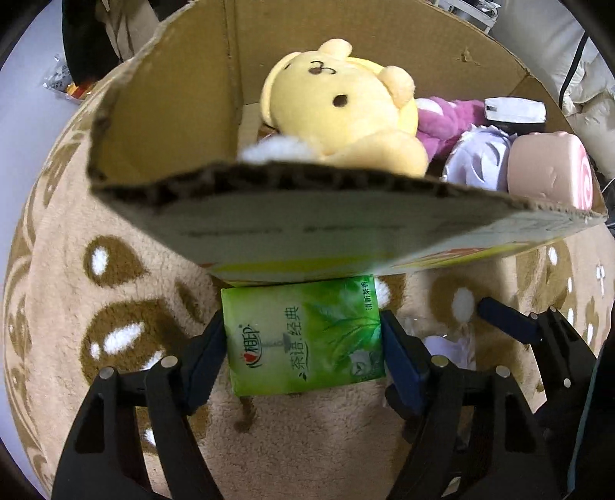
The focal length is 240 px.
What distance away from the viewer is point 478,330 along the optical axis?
0.138 m

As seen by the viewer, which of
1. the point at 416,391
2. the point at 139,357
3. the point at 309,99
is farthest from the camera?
the point at 139,357

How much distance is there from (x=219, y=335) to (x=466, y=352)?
15.2 cm

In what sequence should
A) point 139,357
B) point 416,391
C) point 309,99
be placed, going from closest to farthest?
point 416,391 < point 309,99 < point 139,357

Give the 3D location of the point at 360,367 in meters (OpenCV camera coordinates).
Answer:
(0.026, 0.054, 0.099)

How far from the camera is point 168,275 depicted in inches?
4.89

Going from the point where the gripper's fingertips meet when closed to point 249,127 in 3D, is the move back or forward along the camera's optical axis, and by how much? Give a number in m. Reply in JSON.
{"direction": "forward", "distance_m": 0.019}

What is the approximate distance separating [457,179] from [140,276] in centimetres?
20.8

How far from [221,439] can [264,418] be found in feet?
0.113

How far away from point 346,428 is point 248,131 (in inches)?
8.18

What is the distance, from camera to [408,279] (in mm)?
140

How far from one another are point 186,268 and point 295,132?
0.312 feet

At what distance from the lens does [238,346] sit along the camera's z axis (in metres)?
0.097

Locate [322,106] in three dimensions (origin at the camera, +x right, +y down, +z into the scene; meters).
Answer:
(0.008, -0.060, 0.085)

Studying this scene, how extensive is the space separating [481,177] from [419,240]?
0.110 metres

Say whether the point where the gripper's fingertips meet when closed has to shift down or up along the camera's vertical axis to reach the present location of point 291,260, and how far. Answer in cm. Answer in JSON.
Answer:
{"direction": "up", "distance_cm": 3.3}

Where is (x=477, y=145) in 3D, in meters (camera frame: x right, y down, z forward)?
(0.104, -0.063, 0.102)

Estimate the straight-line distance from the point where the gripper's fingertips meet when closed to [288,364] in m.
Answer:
0.038

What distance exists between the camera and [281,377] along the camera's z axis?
0.312ft

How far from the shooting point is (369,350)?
0.101 meters

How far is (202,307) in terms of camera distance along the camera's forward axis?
0.125 metres

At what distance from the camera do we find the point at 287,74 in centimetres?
9.6

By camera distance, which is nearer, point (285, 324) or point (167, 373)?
point (167, 373)

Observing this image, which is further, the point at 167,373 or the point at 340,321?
the point at 340,321

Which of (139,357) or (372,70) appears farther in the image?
(139,357)

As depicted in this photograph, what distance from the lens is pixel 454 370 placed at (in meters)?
0.064

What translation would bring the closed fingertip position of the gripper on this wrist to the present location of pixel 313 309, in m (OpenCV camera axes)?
(0.004, -0.009, -0.027)
